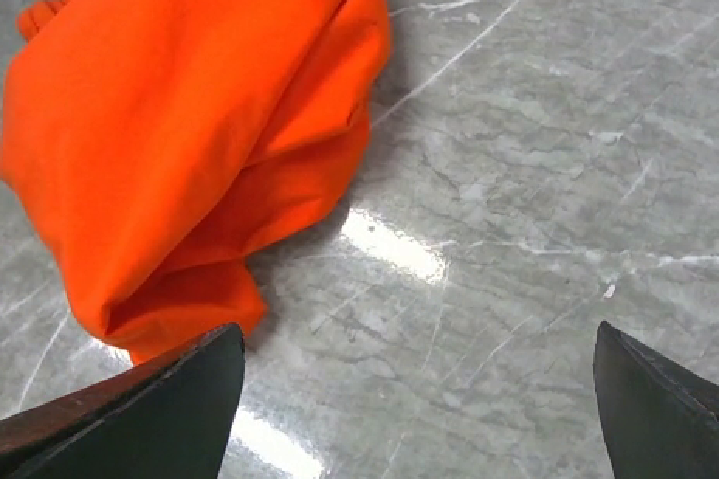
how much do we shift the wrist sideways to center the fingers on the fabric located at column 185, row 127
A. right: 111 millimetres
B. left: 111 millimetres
B
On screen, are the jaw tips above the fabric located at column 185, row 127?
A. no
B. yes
A
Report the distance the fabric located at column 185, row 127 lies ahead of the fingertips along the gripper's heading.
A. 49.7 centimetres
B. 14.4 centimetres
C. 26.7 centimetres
B
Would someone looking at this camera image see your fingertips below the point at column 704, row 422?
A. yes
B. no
B
